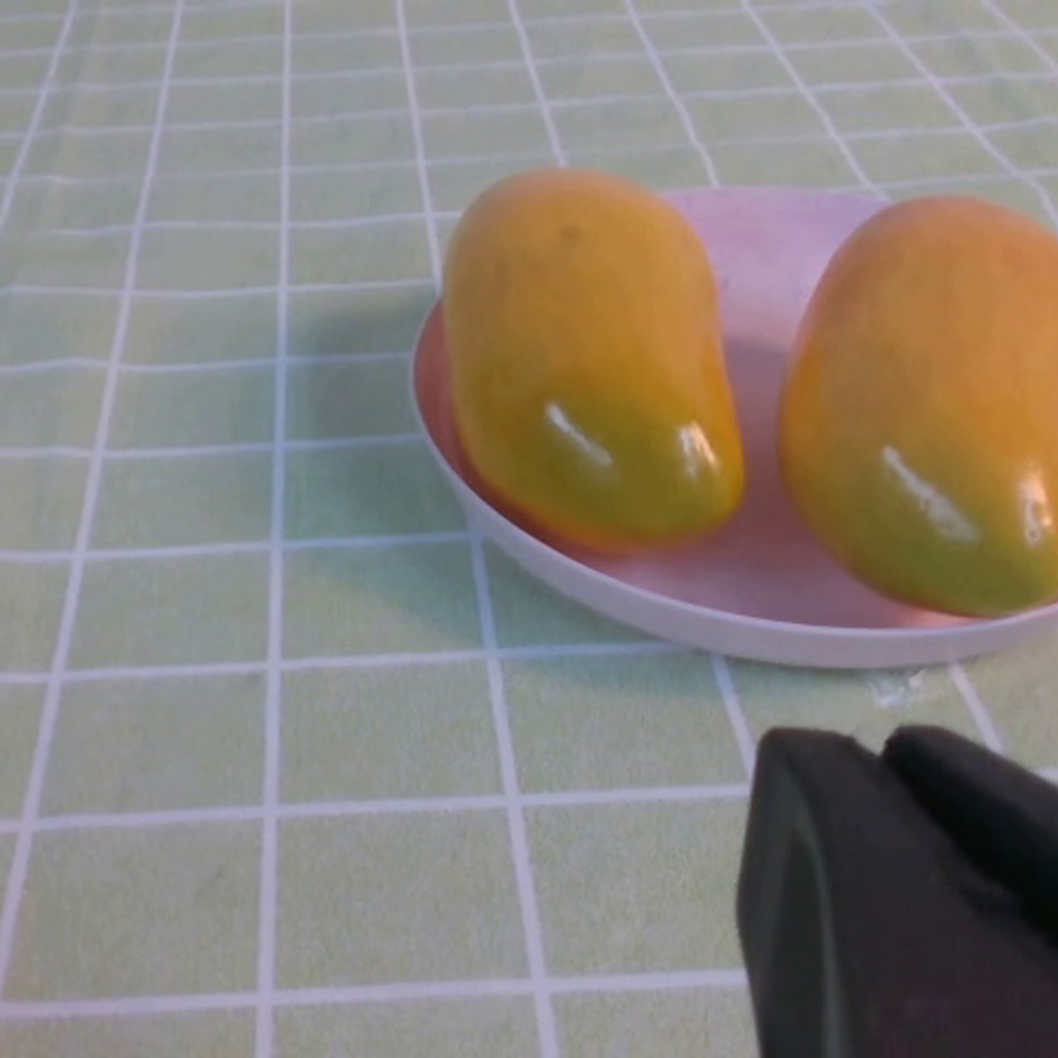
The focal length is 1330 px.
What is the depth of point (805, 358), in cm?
29.8
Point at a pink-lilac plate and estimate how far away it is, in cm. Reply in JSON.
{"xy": [686, 620], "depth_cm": 27.4}
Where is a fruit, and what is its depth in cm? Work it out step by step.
Location: (587, 355)
Edges: (453, 380), (721, 339)
Apparent span = sqrt((721 - 453)**2 + (380 - 339)**2) = 271 px
Real span ~ 6.0 cm
Depth = focal length * real span / apparent span = 1330 * 6.0 / 271 = 29.4 cm
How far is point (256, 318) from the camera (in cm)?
39.7
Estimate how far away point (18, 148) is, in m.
0.491
